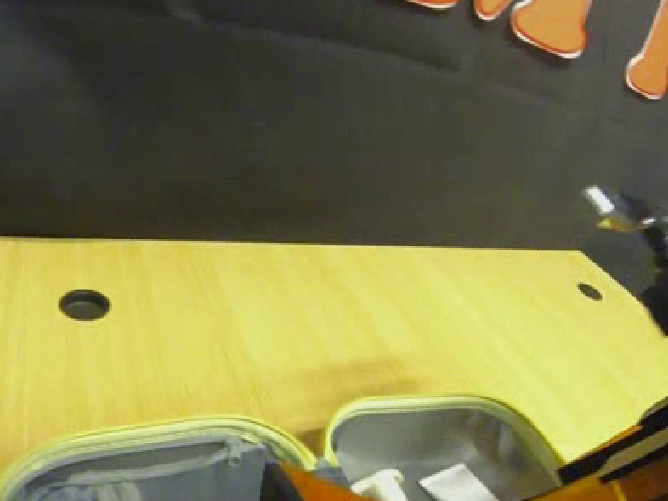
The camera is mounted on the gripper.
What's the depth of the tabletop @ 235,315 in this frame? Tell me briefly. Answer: 66.4 cm.
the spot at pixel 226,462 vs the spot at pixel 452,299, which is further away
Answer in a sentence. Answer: It would be the spot at pixel 452,299.
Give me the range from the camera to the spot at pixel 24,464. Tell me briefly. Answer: 31.9 cm.
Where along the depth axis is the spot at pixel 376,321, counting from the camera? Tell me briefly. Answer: Looks like 73.4 cm.
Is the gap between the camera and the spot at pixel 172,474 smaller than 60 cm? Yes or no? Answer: yes
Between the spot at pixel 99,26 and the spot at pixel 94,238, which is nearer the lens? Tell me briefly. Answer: Going with the spot at pixel 99,26.
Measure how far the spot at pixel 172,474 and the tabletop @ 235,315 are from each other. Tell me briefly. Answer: Estimated: 29.6 cm.
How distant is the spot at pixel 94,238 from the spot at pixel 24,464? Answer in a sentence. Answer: That's roughly 43.2 cm.
